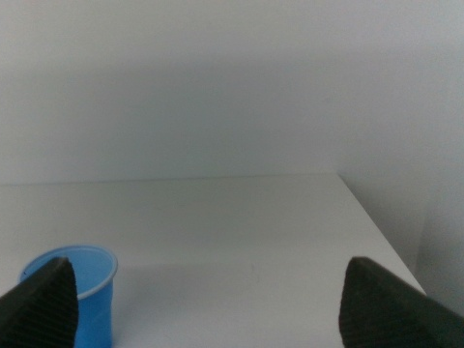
### What's the along-axis gap between the gripper tips and the cup? No need to be exact.
20 centimetres

### Should the jaws be shifted right to match up with the cup? (Y/N)
N

